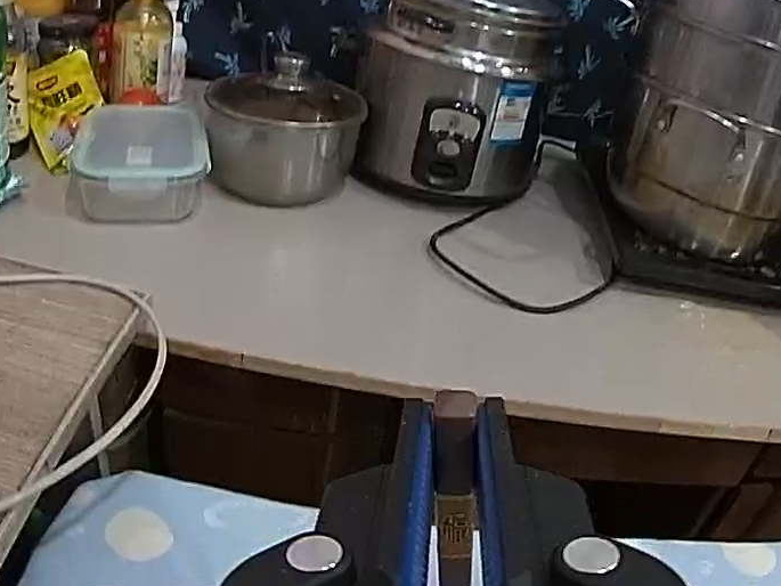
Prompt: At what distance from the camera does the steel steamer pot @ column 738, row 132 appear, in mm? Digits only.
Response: 676

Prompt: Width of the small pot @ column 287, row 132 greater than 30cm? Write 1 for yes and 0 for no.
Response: 0

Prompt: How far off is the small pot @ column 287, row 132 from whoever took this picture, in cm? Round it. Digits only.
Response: 72

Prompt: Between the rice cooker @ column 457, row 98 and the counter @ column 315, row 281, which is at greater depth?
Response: rice cooker

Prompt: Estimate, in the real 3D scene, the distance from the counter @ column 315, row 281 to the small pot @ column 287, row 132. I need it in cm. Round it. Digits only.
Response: 17

